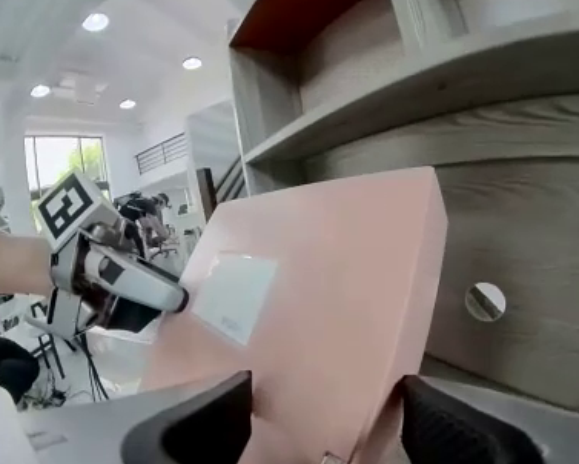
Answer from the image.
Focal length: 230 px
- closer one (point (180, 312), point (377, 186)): Point (377, 186)
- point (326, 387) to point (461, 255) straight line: 240 mm
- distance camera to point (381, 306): 96 mm
